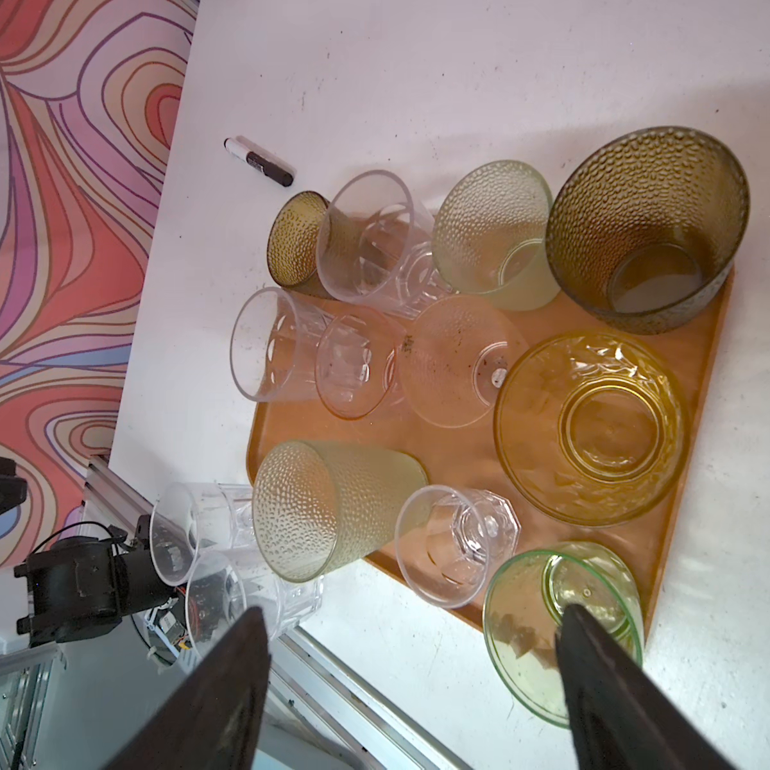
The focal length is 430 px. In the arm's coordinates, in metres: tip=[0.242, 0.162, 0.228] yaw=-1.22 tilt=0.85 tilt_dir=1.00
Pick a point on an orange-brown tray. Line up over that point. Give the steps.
Orange-brown tray: at (459, 458)
Spot straight below the gripper: (595, 523)
Offset right in the picture ≈ -0.094 m
Offset up in the picture ≈ 0.039 m
Picture right, in the arm's axes = (cos(yaw), sin(yaw)) = (cos(-1.22), sin(-1.22)) = (0.344, -0.939)
Picture up, in the arm's axes = (-sin(yaw), cos(yaw)) = (0.939, 0.344)
Move = offset right * picture right + offset up * picture up = -0.094 * (0.344, -0.939) + 0.039 * (0.939, 0.344) = (0.004, 0.102) m
New position = tip + move = (0.242, 0.162) + (0.004, 0.102) = (0.246, 0.264) m
Distance to move = sqrt(0.004^2 + 0.102^2) = 0.102 m
Lined up before moving (within 0.02 m)? 0.102 >= 0.02, so no
